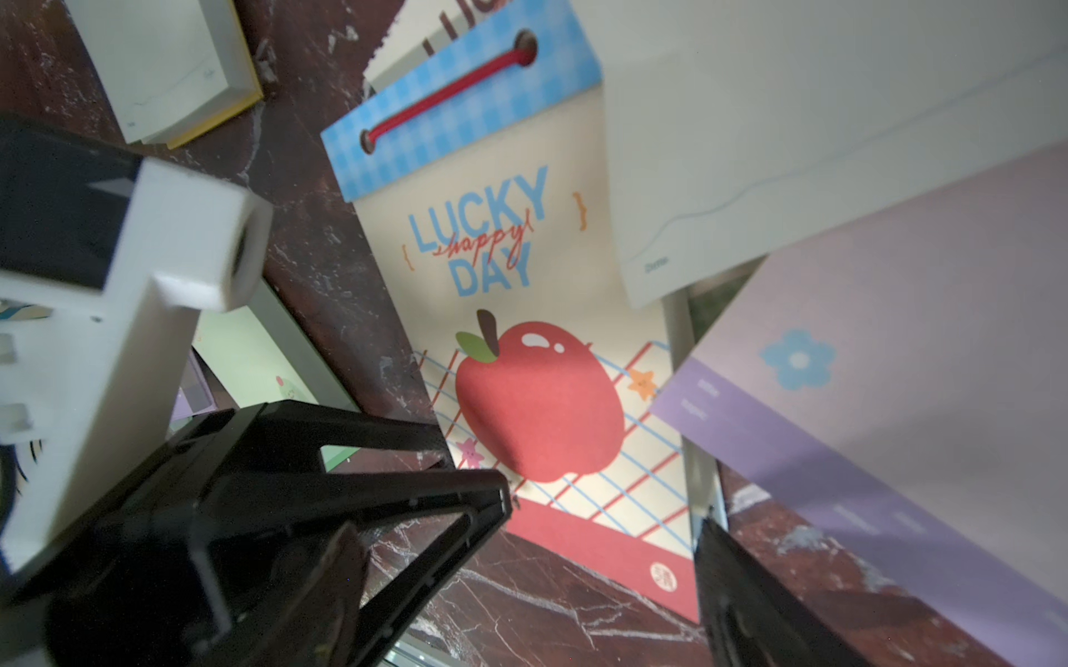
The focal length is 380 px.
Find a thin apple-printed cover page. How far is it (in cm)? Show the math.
Position in the image: (543, 364)
Edges: (476, 142), (595, 571)
Span in the image = √((595 - 476)² + (571 - 142)²) = 445 px
Physical span ≈ 14.0 cm
Distance = focal length · physical span / span in the image = 380 · 14.0 / 445 = 12.0 cm
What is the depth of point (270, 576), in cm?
8.7
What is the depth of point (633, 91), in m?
0.07
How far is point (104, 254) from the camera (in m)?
0.08
